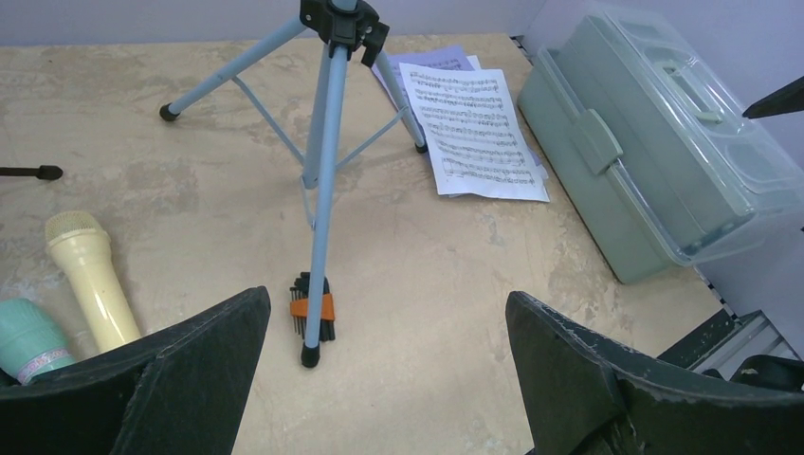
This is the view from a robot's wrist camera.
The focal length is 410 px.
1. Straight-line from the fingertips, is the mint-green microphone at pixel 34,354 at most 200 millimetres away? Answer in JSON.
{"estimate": false}
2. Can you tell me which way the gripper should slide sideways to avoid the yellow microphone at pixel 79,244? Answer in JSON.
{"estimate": "right"}
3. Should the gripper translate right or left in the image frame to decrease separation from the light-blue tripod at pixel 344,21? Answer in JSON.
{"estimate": "left"}
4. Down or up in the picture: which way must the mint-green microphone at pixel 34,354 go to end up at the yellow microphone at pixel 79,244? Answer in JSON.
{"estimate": "up"}
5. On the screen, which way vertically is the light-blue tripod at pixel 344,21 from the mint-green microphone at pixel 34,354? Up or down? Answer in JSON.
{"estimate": "up"}
